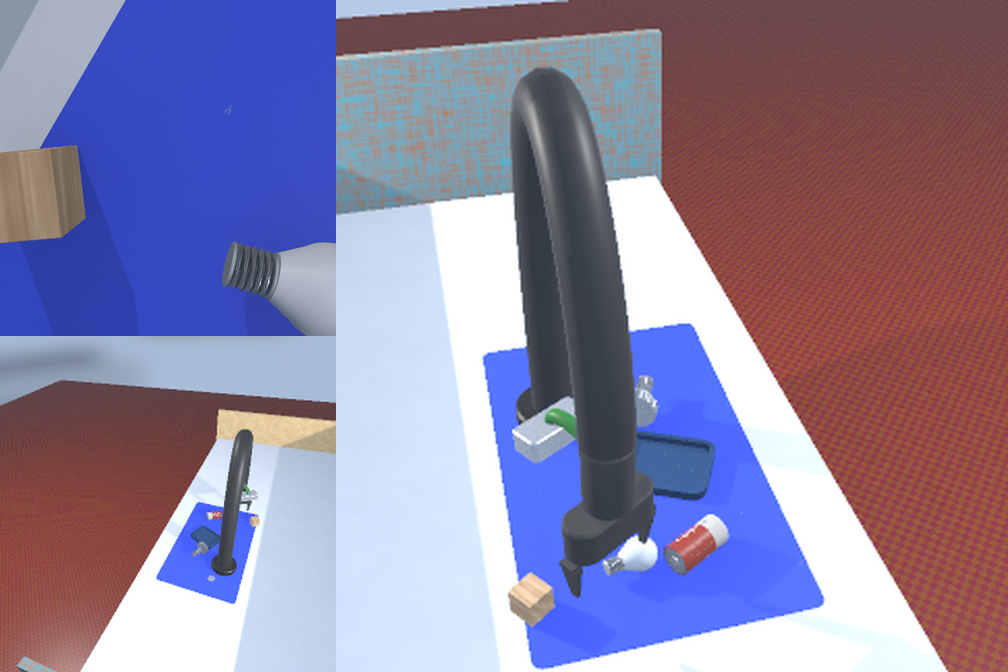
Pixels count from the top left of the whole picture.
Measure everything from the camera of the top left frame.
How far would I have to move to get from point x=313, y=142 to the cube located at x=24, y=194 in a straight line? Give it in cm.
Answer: 10.9 centimetres.
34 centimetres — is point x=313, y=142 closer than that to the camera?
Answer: Yes.
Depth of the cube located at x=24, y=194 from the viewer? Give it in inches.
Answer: 5.4 inches.
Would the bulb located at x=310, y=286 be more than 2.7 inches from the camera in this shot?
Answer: Yes.
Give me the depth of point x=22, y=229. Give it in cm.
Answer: 13.9 centimetres.
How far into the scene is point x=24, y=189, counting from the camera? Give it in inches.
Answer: 5.4 inches.
